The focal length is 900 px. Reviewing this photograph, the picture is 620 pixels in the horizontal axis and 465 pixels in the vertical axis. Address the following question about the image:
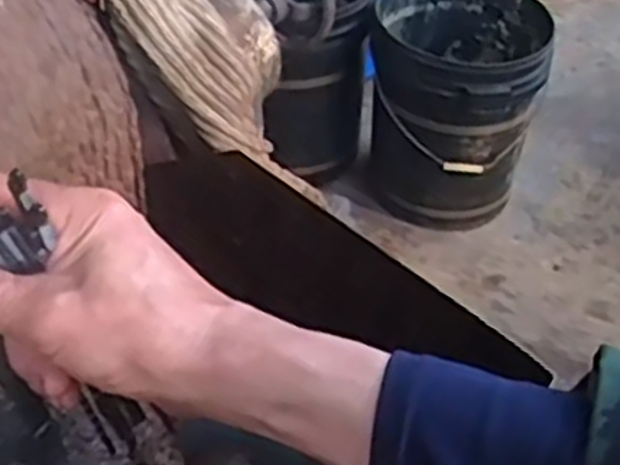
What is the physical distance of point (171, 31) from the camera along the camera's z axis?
22.82 inches

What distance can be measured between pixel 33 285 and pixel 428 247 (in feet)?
5.158

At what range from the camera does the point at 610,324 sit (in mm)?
1726

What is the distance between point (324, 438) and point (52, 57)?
0.302 meters

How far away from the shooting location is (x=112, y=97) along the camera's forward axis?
0.584 m

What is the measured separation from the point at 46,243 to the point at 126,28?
0.830 feet

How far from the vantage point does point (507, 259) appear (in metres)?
1.879

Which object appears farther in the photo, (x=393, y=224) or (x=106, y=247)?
(x=393, y=224)

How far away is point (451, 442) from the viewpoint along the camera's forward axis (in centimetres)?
33.4

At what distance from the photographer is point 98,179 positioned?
0.600 m

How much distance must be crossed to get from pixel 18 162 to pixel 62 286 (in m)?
0.185

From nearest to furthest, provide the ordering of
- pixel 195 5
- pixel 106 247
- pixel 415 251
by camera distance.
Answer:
1. pixel 106 247
2. pixel 195 5
3. pixel 415 251

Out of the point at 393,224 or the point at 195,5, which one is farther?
the point at 393,224

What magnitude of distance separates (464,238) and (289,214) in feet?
4.536

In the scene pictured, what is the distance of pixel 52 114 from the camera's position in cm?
53.7

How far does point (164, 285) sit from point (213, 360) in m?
0.036

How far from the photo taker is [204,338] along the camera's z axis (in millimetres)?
352

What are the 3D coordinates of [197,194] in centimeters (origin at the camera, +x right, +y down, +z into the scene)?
(-7.4, -2.7, 61.8)

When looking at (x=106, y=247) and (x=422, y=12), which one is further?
(x=422, y=12)

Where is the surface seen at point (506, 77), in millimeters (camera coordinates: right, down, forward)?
(368, -290, 1635)

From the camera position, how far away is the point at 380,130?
6.081 ft

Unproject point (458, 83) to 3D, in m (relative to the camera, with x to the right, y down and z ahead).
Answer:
(0.282, -0.282, 1.656)

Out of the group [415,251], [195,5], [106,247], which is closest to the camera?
[106,247]
